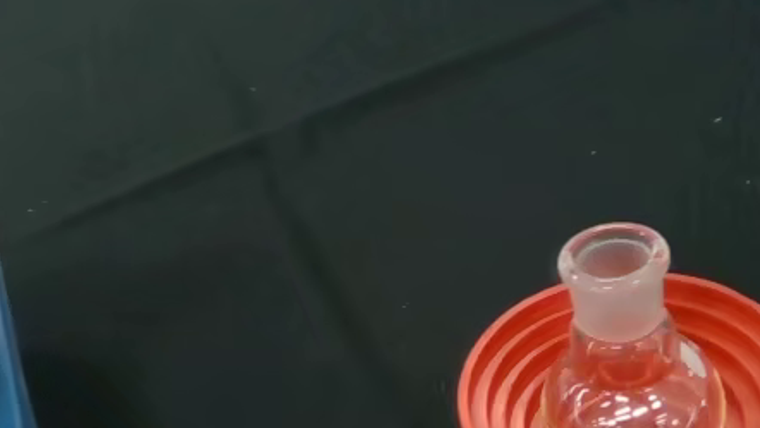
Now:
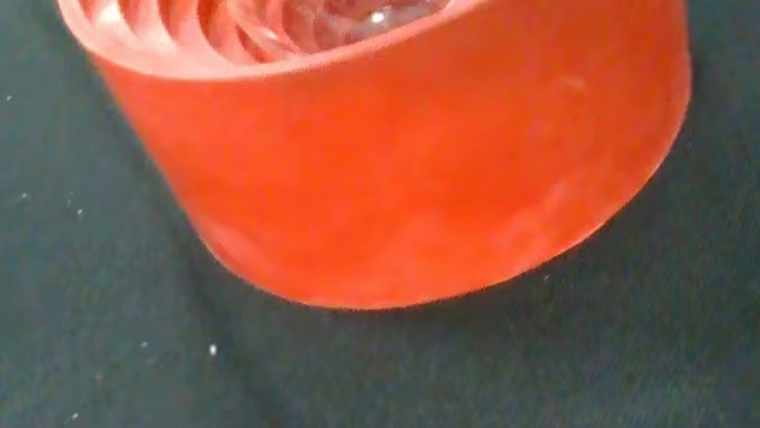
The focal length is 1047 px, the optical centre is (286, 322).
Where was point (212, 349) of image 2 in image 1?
out of view
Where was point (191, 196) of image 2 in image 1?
out of view
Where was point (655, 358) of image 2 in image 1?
out of view
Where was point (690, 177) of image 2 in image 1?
out of view
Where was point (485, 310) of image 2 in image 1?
out of view
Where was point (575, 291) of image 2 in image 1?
out of view
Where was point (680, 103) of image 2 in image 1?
out of view
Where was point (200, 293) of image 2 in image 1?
out of view
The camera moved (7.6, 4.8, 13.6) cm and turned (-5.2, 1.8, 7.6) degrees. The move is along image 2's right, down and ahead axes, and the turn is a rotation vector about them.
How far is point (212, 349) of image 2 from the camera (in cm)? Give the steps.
In image 1: out of view, so can't triangulate
Depth ~ 17.6 cm
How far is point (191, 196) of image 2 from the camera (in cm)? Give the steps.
In image 1: out of view, so can't triangulate
Depth ~ 17.2 cm
